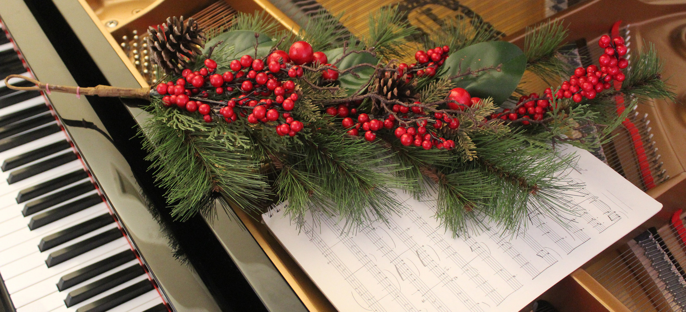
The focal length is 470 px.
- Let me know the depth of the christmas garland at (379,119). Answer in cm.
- 47.2 cm.
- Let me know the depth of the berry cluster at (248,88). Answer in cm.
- 43.9 cm.
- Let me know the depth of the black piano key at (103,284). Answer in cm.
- 55.2 cm.
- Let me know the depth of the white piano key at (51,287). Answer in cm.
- 55.3 cm.
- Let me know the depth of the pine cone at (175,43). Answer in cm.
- 46.2 cm.
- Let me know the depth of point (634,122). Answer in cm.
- 67.6 cm.
